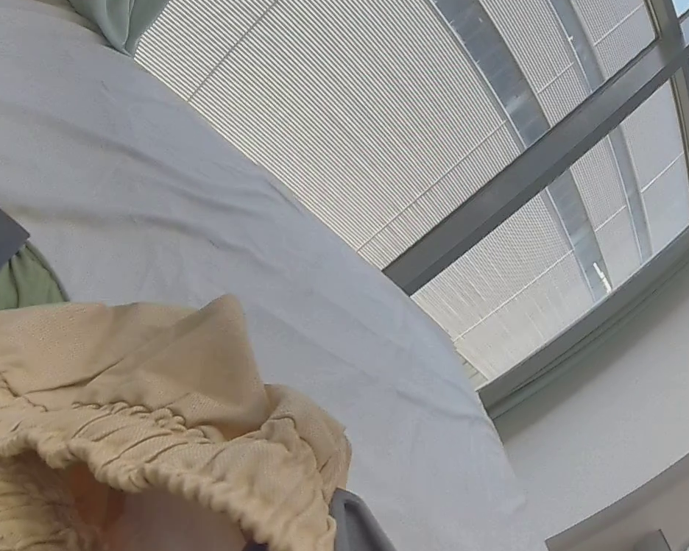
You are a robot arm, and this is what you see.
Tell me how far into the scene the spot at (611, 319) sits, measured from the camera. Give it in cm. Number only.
182.1

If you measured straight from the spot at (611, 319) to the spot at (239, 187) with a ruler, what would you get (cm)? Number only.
198.4

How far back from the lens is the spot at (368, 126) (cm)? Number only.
125.7

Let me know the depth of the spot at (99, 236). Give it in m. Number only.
0.373

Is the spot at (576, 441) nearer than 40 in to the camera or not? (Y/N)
N

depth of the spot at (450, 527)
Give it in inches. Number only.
22.3

